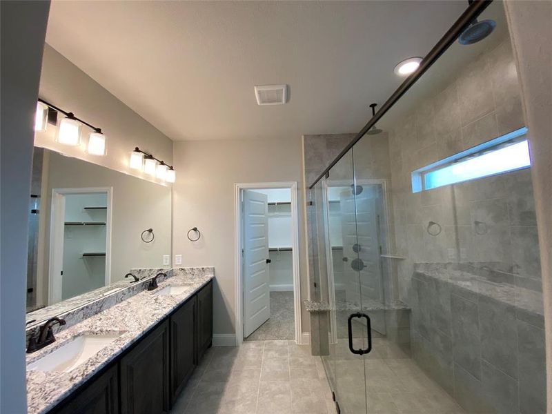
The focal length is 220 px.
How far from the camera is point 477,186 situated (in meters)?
1.37

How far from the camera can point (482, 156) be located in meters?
1.37

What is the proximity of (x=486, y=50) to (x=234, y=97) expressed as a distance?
1751 millimetres

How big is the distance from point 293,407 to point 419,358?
1131mm

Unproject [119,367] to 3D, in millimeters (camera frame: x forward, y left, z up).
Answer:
(1190, 860, -883)

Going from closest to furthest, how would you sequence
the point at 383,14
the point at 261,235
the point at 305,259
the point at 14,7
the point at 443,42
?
the point at 14,7, the point at 443,42, the point at 383,14, the point at 305,259, the point at 261,235

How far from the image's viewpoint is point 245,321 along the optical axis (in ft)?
9.72

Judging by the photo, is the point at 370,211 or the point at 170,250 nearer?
the point at 370,211

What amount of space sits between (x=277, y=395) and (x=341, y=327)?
2.79 feet

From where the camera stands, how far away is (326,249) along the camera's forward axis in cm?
260

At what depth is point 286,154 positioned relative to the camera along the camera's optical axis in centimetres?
296

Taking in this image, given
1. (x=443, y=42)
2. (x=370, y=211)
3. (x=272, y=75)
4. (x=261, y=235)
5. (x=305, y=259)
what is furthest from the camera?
(x=261, y=235)

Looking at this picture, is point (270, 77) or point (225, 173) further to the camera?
point (225, 173)

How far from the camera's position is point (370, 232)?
86.7 inches

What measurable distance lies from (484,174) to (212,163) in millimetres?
2727

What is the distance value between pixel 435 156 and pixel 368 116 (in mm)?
989

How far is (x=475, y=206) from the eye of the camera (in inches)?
54.5

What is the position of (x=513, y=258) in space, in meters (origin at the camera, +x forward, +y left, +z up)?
(1.18, -1.30, -0.28)

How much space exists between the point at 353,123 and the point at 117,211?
2.71 metres

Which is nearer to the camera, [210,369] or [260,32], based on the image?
[260,32]

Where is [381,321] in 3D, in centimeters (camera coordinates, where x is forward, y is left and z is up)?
(203, -99, -107)

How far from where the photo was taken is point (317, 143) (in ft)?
9.52

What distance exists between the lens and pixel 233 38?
53.7 inches
